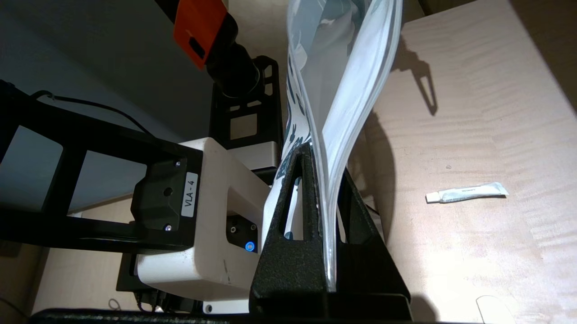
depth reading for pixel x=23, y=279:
1.469 metres
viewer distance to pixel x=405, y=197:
0.323 metres
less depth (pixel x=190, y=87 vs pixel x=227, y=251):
pixel x=227, y=251
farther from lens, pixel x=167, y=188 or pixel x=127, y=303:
pixel x=127, y=303
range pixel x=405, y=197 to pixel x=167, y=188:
0.245 metres
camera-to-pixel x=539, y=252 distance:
0.260 metres
